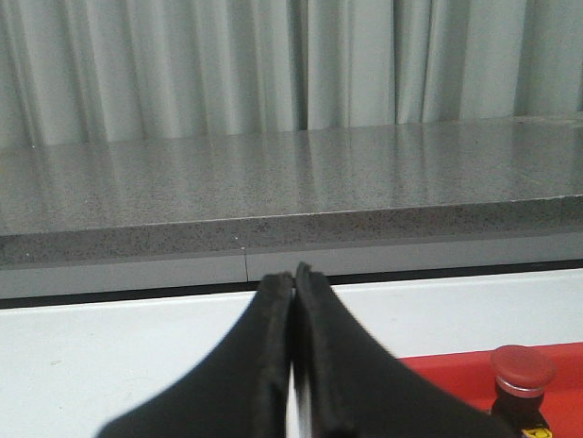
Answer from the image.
the point at (x=575, y=43) camera distance (millimetres): 941
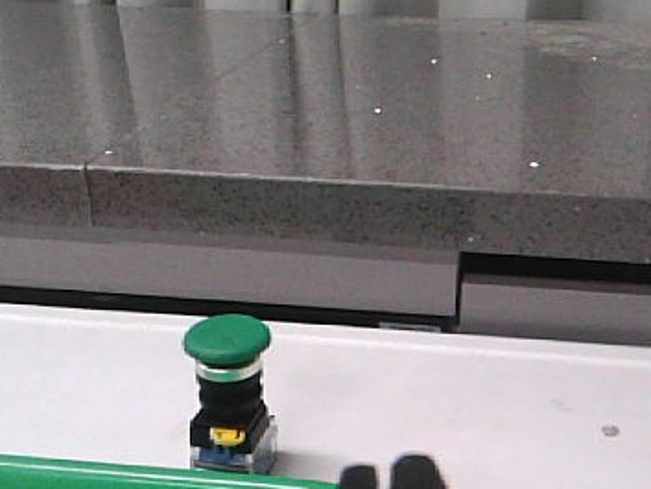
the point at (x=19, y=272) camera distance (millimetres): 604
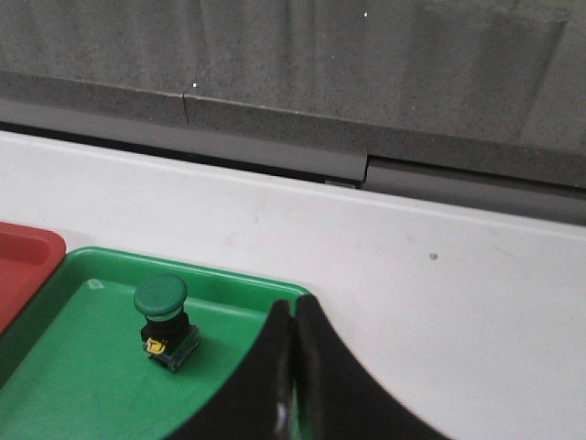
the point at (x=431, y=93) camera distance (millimetres): 555
